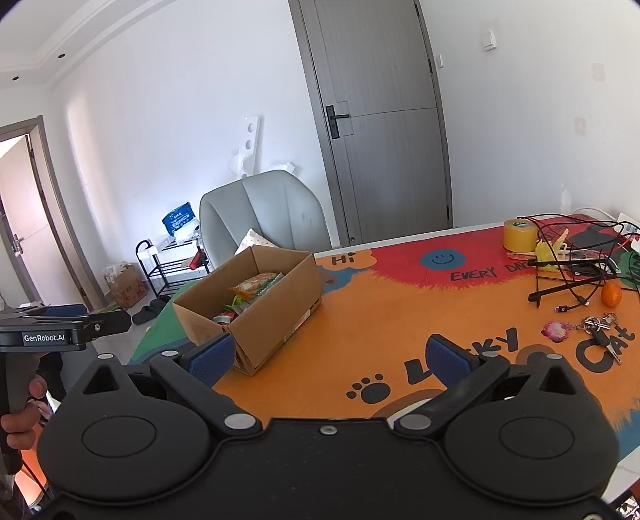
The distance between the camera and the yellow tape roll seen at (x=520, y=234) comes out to 53cm.
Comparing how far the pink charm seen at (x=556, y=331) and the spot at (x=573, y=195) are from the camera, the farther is the spot at (x=573, y=195).
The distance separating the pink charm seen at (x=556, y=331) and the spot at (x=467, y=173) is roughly 157cm.
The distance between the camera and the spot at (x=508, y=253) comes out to 55cm.
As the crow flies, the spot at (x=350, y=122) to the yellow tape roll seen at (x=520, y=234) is 162cm.
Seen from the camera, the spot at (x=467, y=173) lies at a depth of 166cm.
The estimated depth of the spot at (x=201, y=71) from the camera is 166cm.
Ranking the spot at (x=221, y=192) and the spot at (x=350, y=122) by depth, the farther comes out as the spot at (x=350, y=122).
